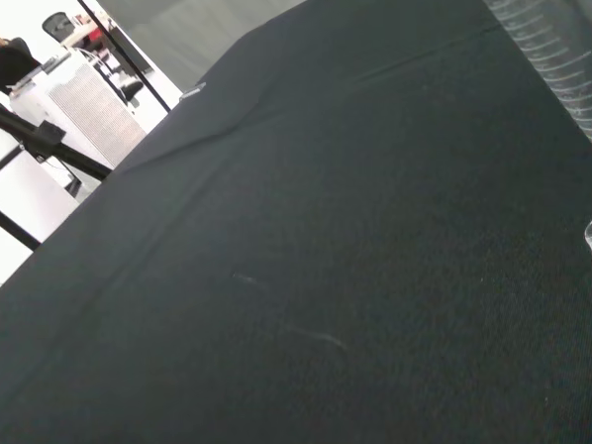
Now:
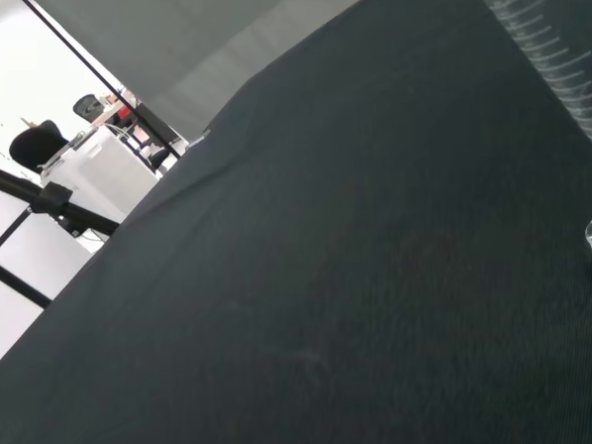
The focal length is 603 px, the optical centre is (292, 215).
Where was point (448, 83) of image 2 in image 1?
[462, 88]
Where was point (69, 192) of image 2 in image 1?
[63, 133]
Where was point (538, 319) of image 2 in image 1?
[542, 337]
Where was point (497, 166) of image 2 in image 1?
[509, 185]
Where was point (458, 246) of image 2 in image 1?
[471, 257]
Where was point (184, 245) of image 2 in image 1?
[189, 206]
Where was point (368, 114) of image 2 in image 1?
[380, 103]
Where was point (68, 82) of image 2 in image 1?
out of view
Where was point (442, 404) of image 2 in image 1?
[455, 399]
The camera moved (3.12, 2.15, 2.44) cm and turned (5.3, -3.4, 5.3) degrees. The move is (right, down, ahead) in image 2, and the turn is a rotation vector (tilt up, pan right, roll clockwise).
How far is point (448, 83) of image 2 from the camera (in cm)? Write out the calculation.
Match in image 1: (462, 88)
Lens distortion: small
Corrected for the turn = (462, 88) rotated by (-5.3, 3.4, -5.3) degrees = (488, 127)
Disparity in y = 127 - 83 = 44 px
Pixels from centre = 127 - 215 = -88 px
Depth = (focal length × move down - pixels from centre × move ahead) / disparity = (603 × 2.15 - (-88) × 2.44) / 44 = (1296.45 - (-214.72)) / 44 = 1511.17 / 44 = 34.3 cm
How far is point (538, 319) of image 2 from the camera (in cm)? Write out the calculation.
Match in image 1: (542, 337)
Lens distortion: small
Corrected for the turn = (542, 337) rotated by (-5.3, 3.4, -5.3) degrees = (605, 374)
Disparity in x = 605 - 538 = 67 px
Pixels from centre = 605 - 292 = 313 px
Depth = (focal length × move right - pixels from centre × move ahead) / disparity = (603 × 3.12 - 313 × 2.44) / 67 = (1881.36 - 763.72) / 67 = 1117.64 / 67 = 16.7 cm
